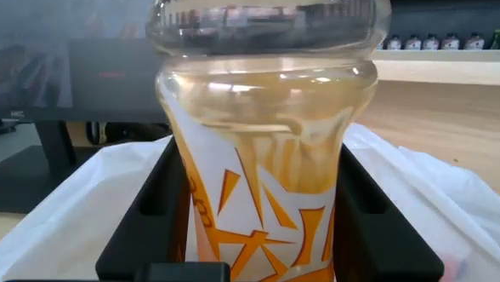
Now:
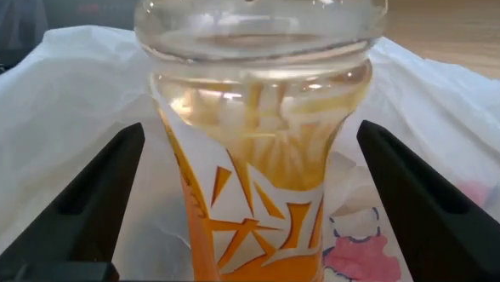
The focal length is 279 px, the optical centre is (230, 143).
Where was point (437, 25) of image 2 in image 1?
[415, 99]
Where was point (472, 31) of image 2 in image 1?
[444, 105]
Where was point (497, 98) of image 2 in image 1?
[458, 183]
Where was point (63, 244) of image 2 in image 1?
on the gripper
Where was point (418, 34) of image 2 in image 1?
[399, 105]
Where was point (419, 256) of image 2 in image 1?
on the gripper
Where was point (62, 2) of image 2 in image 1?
[86, 70]
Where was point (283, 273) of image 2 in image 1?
out of view
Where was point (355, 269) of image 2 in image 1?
out of view
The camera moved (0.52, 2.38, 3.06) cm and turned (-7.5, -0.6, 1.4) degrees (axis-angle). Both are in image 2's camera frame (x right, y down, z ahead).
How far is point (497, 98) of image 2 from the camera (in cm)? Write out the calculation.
Same point in image 1: (458, 183)
Lens distortion: small
Without the rotation = (458, 183) rotated by (7.5, 0.6, -1.4) degrees = (461, 141)
Shift in y = 141 − 98 = 43 px
Pixels from centre = 141 − 143 = -2 px
Depth = (focal length × move down − pixels from centre × move ahead) / shift = (279 × 2.38 − (-2) × 3.06) / 43 = (664.02 − (-6.12)) / 43 = 670.14 / 43 = 15.6 cm
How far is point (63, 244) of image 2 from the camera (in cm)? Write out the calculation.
Same point in image 1: it moves with the camera, so can't triangulate
Depth ≈ 6.4 cm
